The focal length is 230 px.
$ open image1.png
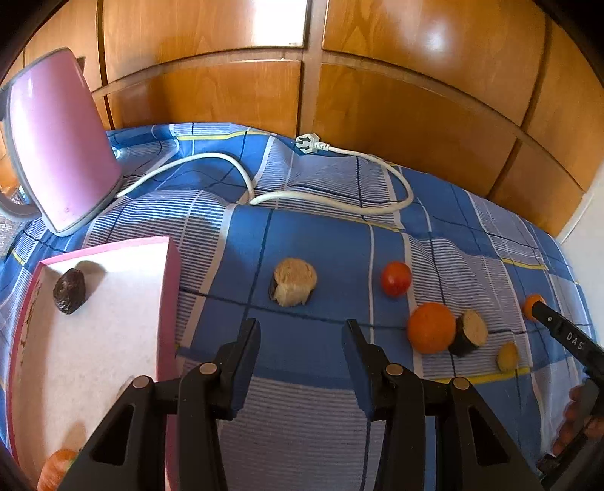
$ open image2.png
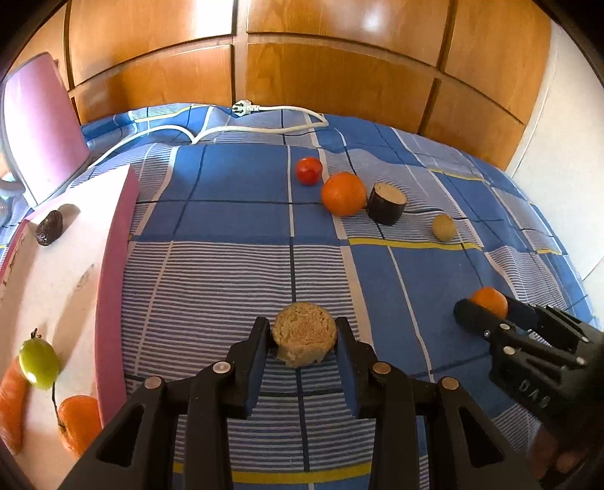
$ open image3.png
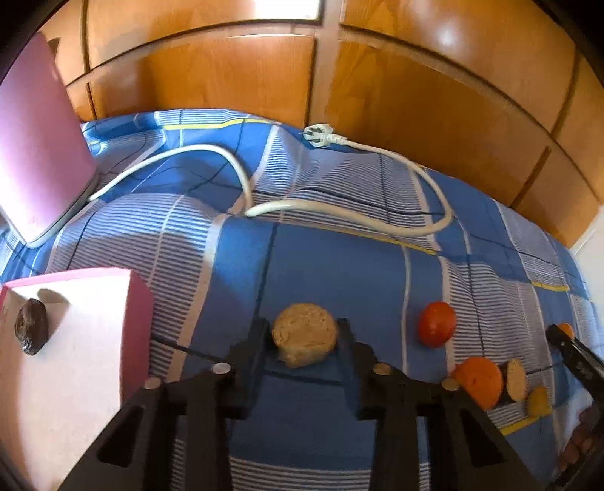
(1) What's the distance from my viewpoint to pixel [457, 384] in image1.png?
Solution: Pixel [457, 384] in image1.png is at a depth of 6.2 cm.
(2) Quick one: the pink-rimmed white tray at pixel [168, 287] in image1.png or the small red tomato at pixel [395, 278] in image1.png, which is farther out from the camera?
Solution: For the small red tomato at pixel [395, 278] in image1.png versus the pink-rimmed white tray at pixel [168, 287] in image1.png, the deeper object is the small red tomato.
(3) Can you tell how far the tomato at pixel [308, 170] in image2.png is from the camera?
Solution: The tomato at pixel [308, 170] in image2.png has a depth from the camera of 20.9 cm.
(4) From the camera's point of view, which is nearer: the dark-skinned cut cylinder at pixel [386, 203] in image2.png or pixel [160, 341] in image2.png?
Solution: Between the dark-skinned cut cylinder at pixel [386, 203] in image2.png and pixel [160, 341] in image2.png, the one that comes first in depth is pixel [160, 341] in image2.png.
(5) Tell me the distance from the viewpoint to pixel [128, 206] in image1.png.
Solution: Pixel [128, 206] in image1.png is at a depth of 20.0 cm.
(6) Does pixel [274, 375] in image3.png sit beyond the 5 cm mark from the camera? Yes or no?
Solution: Yes.
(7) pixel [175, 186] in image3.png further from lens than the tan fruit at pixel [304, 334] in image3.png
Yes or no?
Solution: Yes.
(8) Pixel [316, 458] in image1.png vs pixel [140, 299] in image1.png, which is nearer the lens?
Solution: Of pixel [316, 458] in image1.png and pixel [140, 299] in image1.png, nearest the camera position is pixel [316, 458] in image1.png.
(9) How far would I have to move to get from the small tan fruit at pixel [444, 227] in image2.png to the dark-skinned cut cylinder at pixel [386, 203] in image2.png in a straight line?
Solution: The small tan fruit at pixel [444, 227] in image2.png and the dark-skinned cut cylinder at pixel [386, 203] in image2.png are 6.3 cm apart.
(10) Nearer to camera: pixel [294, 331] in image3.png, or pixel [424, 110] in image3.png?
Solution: When pixel [294, 331] in image3.png and pixel [424, 110] in image3.png are compared by distance to the camera, the closer is pixel [294, 331] in image3.png.
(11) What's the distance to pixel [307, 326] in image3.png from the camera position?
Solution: The range from the camera to pixel [307, 326] in image3.png is 10.7 cm.
